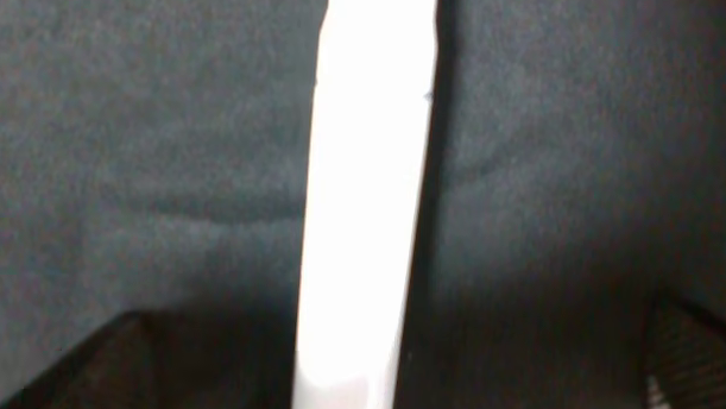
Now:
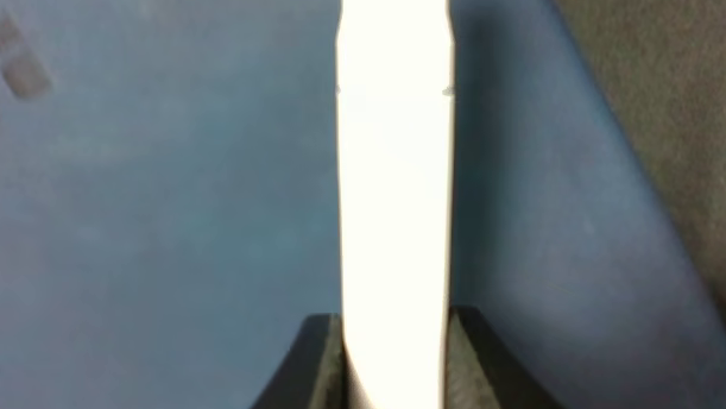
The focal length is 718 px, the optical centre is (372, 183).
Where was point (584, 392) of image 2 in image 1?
out of view
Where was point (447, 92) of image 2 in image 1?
moved
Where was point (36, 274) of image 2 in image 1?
out of view
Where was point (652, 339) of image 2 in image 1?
out of view
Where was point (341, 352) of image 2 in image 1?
on the gripper
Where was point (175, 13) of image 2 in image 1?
out of view
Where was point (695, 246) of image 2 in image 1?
out of view
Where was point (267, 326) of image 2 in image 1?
out of view
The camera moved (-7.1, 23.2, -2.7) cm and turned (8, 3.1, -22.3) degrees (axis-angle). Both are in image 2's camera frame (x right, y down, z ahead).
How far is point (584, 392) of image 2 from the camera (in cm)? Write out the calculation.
In image 1: out of view, so can't triangulate
Depth: about 16.6 cm
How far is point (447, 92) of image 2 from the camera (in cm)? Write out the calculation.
In image 1: it moved, so can't triangulate
Depth: about 10.5 cm
